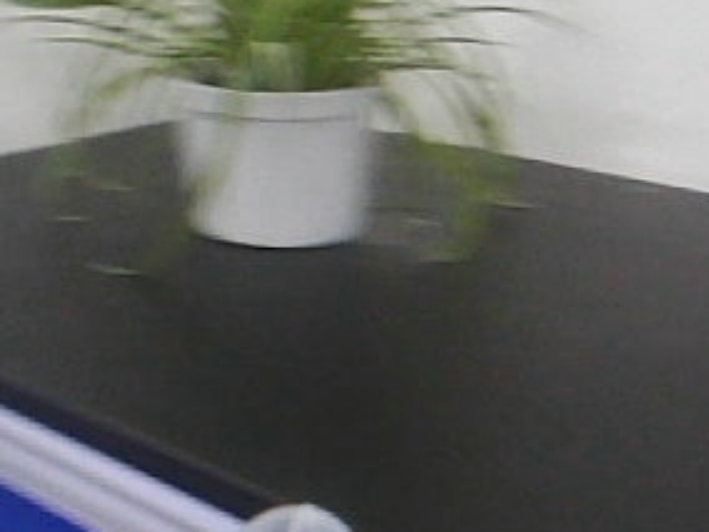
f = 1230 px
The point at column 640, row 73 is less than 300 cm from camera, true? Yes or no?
Yes.
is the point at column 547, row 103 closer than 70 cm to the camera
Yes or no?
No.
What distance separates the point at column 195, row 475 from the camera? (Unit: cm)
About 63.9 cm.
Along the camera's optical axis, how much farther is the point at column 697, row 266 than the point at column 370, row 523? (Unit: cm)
About 33.9 cm.
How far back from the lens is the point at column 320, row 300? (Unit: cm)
About 85.7 cm.
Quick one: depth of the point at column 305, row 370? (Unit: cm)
About 74.7 cm.
